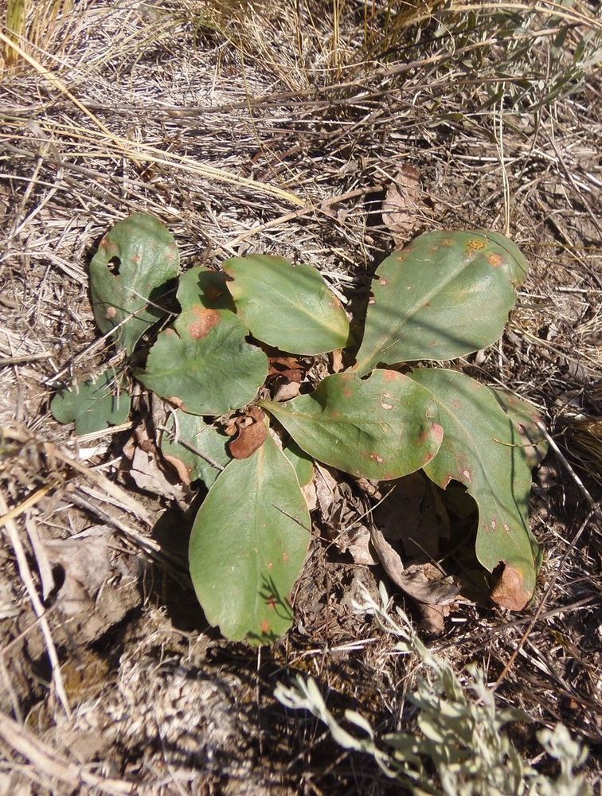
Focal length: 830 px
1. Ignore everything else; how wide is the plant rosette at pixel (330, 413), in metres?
Approximately 0.195 m.
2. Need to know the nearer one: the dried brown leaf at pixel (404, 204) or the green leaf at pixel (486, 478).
The green leaf.
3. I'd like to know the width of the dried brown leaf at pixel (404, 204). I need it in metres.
Approximately 0.023 m.
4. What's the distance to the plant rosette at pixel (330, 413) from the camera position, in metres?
Approximately 0.352 m.
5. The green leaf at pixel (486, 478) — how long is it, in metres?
Approximately 0.105 m.
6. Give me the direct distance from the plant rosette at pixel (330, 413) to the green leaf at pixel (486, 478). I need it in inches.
Approximately 2.8 in.
